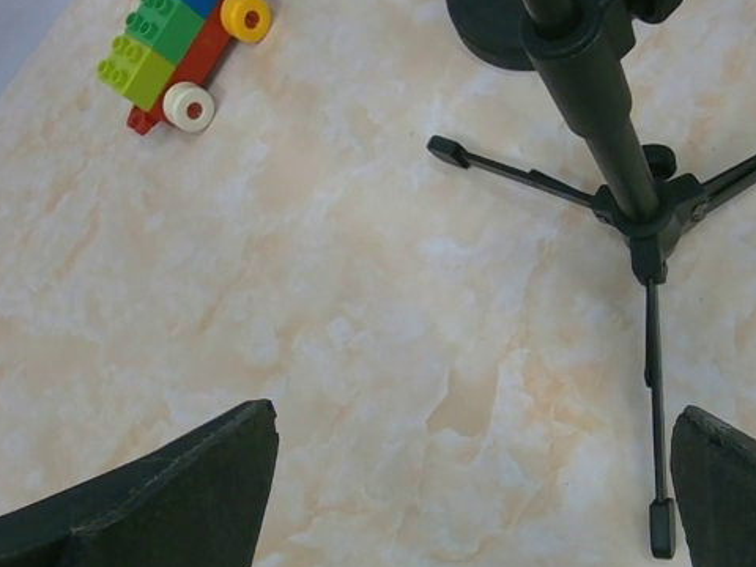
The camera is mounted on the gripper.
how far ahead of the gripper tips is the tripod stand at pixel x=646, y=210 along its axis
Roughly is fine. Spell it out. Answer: Ten centimetres
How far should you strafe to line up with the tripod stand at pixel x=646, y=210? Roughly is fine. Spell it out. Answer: Six centimetres right
